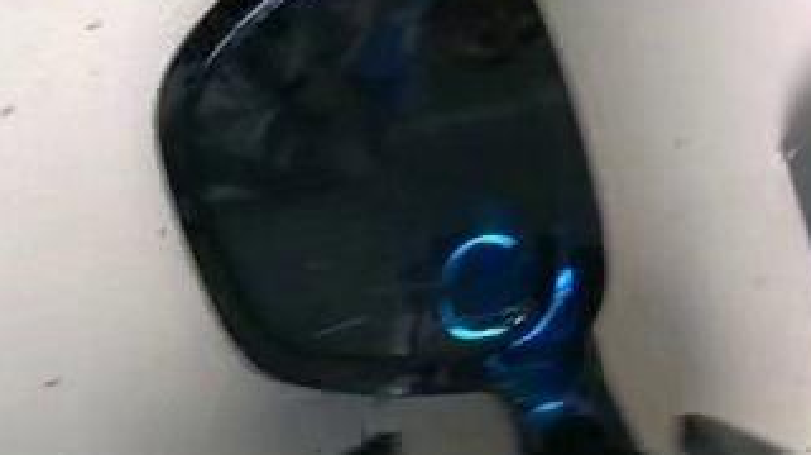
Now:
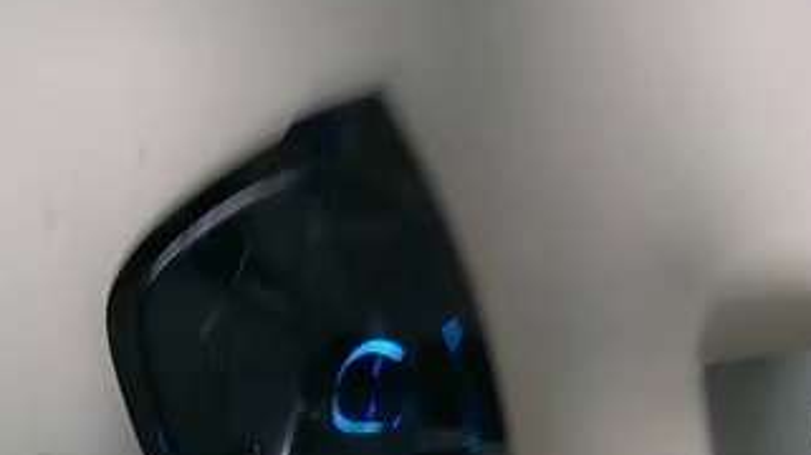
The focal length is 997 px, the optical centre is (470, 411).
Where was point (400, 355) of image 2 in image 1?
moved
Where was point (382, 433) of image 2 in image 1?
moved
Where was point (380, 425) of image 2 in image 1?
moved
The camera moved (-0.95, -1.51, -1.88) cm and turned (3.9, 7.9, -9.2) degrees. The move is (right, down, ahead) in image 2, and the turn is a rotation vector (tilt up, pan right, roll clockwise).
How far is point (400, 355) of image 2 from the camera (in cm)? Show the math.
Match in image 1: it moved, so can't triangulate
Estimated depth ~ 17.1 cm
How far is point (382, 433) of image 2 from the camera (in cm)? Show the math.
Match in image 1: it moved, so can't triangulate
Estimated depth ~ 17.0 cm
